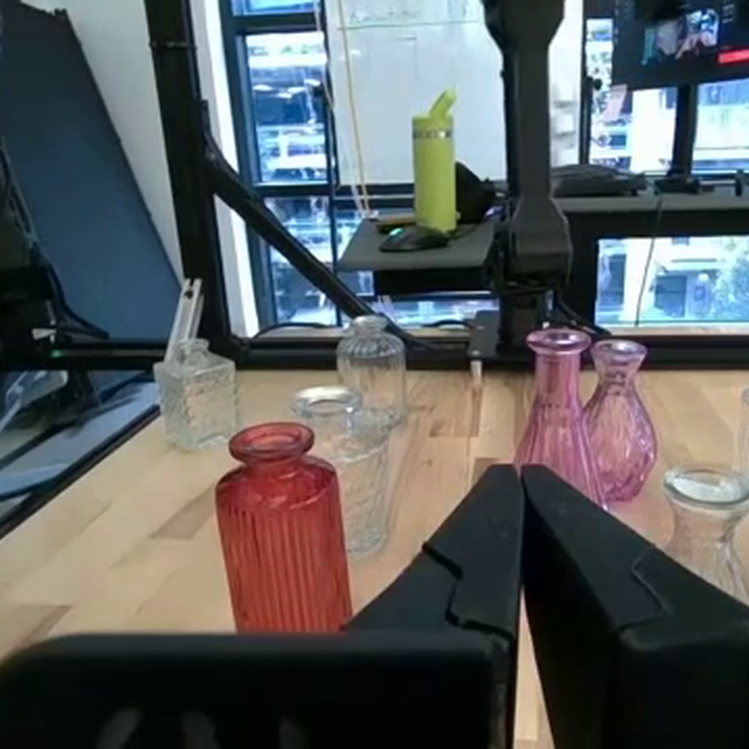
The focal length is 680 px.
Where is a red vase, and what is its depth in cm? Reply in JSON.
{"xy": [275, 496], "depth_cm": 27.4}
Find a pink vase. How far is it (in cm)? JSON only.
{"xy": [623, 437], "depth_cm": 46.9}
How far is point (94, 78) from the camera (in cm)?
317.2
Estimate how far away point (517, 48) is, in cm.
65.1
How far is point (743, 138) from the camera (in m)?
2.766
